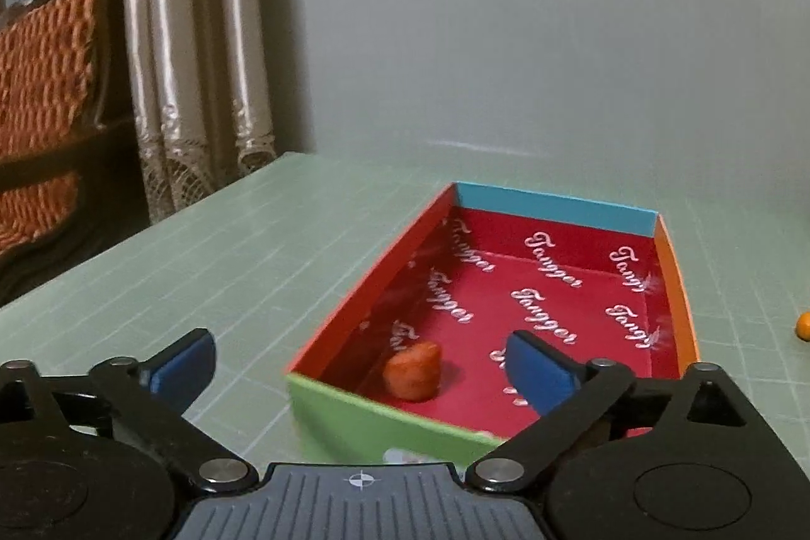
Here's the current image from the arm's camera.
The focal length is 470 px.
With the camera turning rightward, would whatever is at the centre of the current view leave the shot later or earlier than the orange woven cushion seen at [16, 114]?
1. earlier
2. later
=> 2.
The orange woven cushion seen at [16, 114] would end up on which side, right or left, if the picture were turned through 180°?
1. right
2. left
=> 1.
